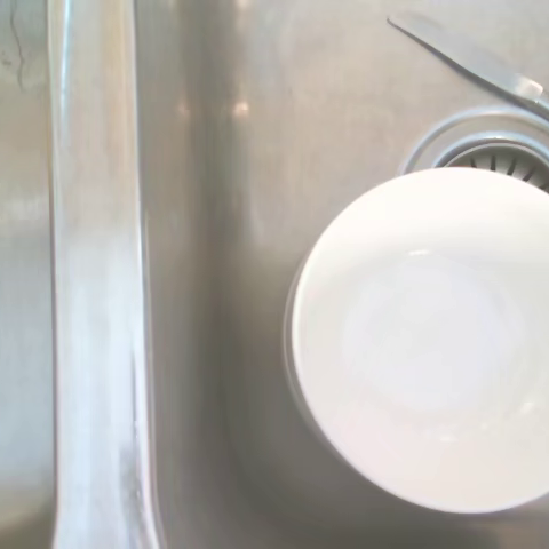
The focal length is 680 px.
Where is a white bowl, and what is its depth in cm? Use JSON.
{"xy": [459, 337], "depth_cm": 35.3}
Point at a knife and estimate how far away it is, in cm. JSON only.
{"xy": [508, 79], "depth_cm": 43.9}
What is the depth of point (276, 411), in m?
0.425
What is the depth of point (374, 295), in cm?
35.2
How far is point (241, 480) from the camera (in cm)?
41.0
